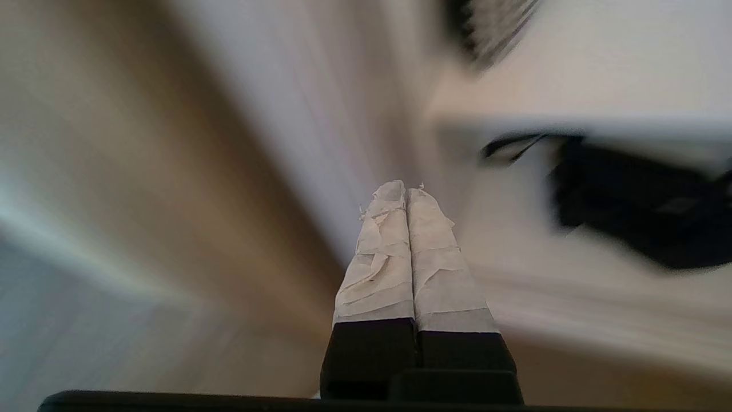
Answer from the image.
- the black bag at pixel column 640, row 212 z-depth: 722 millimeters
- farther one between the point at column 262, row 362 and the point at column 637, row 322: the point at column 262, row 362
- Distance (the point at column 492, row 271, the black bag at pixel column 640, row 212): 307 millimeters
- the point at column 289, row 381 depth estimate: 852 millimeters
